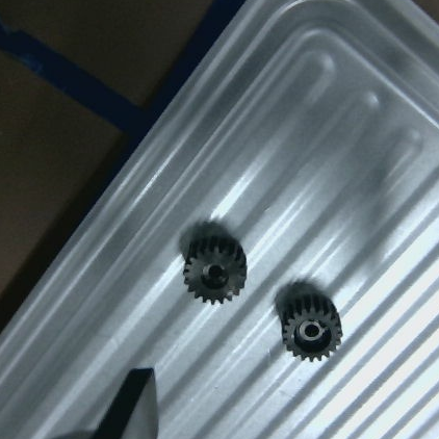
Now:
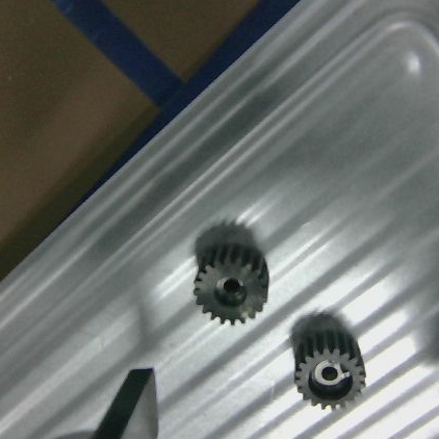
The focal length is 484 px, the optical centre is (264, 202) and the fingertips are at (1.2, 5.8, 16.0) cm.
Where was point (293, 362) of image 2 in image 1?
[280, 327]
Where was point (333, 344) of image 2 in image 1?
[309, 305]
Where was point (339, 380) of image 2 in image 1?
[321, 334]
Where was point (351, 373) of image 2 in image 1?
[328, 327]
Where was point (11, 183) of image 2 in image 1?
[17, 220]
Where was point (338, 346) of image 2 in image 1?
[313, 306]
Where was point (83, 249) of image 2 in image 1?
[87, 264]
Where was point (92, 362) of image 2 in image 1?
[111, 359]
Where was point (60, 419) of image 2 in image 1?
[94, 415]
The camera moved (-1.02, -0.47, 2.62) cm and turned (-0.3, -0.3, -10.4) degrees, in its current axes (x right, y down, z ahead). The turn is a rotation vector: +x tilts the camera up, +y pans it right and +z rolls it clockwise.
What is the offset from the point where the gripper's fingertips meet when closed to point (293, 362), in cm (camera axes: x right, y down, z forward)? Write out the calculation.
Match in image 1: (280, 327)
Lens distortion: small
With the camera's turn undone = (280, 327) rotated by (0.3, 0.3, 10.4) degrees = (260, 325)
Shift in y = 325 − 362 = -37 px
Pixels from centre = 325 − 202 = 123 px
Depth = (focal length × move down − pixels from centre × move ahead) ÷ shift = (484 × (-0.47) − 123 × 2.62) ÷ (-37) = (-227.48 − 322.26) ÷ (-37) = -549.74 ÷ (-37) = 14.9 cm
Right of the camera = (x − centre x) × depth ÷ focal length = (293 − 264) × 14.9 ÷ 484 = 0.9 cm
Down from the camera = (y − centre y) × depth ÷ focal length = (362 − 202) × 14.9 ÷ 484 = 4.9 cm
Offset = (right, down, depth) − fingertips = (0.9, 4.9, 14.9) − (1.2, 5.8, 16.0) = (-0.3, -0.9, -1.1) cm
Between the fingers? maybe
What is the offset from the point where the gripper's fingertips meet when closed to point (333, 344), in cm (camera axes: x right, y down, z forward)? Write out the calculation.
Match in image 1: (309, 305)
Lens distortion: small
With the camera's turn undone = (309, 305) rotated by (0.3, 0.3, 10.4) degrees = (292, 309)
Shift in x = 292 − 333 = -41 px
Pixels from centre = 292 − 264 = 28 px
Depth = (focal length × move right − pixels from centre × move ahead) ÷ shift = (484 × (-1.02) − 28 × 2.62) ÷ (-41) = (-493.68 − 73.36) ÷ (-41) = -567.04 ÷ (-41) = 13.8 cm
Right of the camera = (x − centre x) × depth ÷ focal length = (333 − 264) × 13.8 ÷ 484 = 2.0 cm
Down from the camera = (y − centre y) × depth ÷ focal length = (344 − 202) × 13.8 ÷ 484 = 4.0 cm
Offset = (right, down, depth) − fingertips = (2.0, 4.0, 13.8) − (1.2, 5.8, 16.0) = (0.8, -1.8, -2.2) cm
Between the fingers? no
